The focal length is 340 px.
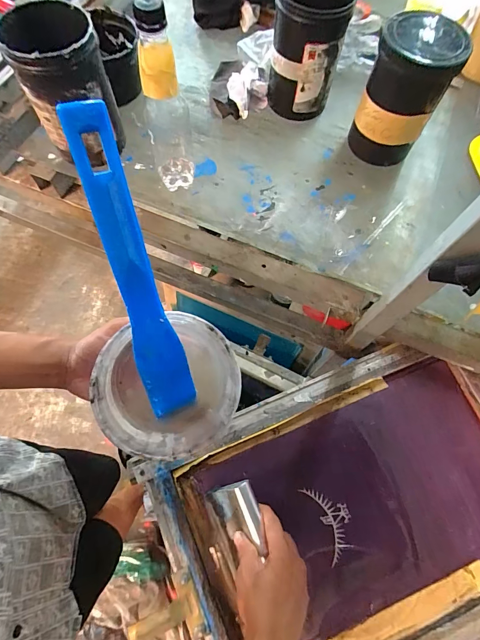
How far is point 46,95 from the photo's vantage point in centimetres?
42.9

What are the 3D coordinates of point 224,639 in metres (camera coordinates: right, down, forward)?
(-0.021, 0.426, 0.447)

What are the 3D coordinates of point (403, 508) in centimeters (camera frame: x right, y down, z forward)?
(24.4, 28.1, 49.9)

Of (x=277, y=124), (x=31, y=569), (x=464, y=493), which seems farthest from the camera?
(x=277, y=124)

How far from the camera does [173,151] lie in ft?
1.82

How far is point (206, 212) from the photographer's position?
511 mm

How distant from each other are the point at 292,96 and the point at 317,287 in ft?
1.05

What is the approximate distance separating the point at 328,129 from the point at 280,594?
673 mm

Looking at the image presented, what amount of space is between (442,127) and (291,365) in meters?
0.56

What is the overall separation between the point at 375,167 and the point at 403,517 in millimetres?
549

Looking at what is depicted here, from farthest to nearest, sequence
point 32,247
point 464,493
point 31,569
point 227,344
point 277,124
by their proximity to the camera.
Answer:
point 32,247, point 277,124, point 464,493, point 31,569, point 227,344

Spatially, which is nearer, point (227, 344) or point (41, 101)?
point (227, 344)

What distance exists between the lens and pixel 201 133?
1.900ft

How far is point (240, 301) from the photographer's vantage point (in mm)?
598

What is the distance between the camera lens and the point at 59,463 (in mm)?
505

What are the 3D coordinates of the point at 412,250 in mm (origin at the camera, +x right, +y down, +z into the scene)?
(261, -105, 514)

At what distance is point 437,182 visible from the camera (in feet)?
1.79

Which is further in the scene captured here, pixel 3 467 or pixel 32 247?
pixel 32 247

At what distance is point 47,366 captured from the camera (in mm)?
351

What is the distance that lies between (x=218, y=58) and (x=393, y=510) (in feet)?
2.75

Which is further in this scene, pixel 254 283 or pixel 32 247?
pixel 32 247

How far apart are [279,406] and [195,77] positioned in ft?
1.99

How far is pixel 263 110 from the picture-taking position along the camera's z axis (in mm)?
609
